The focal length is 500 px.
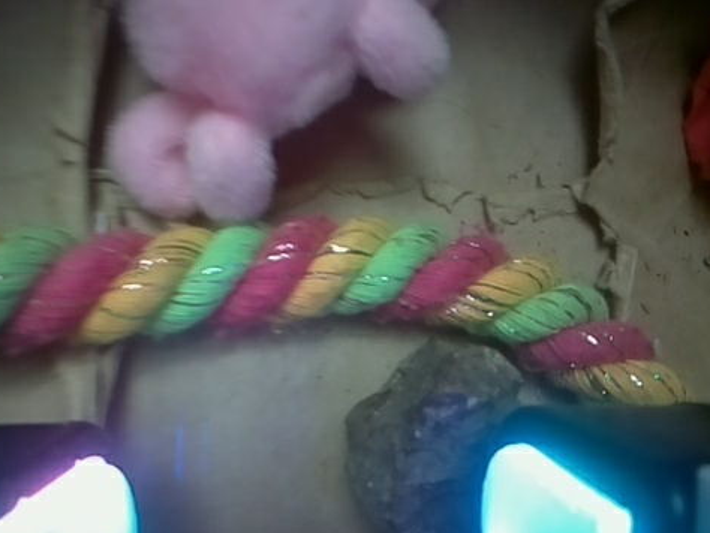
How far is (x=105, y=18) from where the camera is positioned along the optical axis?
0.276 ft

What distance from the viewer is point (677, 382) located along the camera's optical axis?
0.302 ft

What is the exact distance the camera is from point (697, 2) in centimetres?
11.6

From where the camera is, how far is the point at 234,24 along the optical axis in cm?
6.3

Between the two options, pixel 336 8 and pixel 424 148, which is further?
pixel 424 148

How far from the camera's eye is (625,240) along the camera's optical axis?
0.111m

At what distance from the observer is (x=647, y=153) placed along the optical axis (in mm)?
112

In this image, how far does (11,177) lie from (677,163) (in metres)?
0.137

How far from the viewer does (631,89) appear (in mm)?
111

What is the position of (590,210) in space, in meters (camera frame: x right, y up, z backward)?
(0.050, 0.012, -0.110)

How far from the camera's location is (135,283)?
73mm

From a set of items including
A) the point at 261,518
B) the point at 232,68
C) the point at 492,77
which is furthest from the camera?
the point at 492,77

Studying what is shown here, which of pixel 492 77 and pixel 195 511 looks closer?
pixel 195 511

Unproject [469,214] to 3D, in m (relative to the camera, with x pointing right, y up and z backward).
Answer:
(0.024, 0.011, -0.105)

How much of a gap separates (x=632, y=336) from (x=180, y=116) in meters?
0.088

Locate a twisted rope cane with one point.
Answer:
(271, 282)

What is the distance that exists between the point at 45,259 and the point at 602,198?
0.108 m

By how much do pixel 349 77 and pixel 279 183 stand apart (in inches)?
1.09
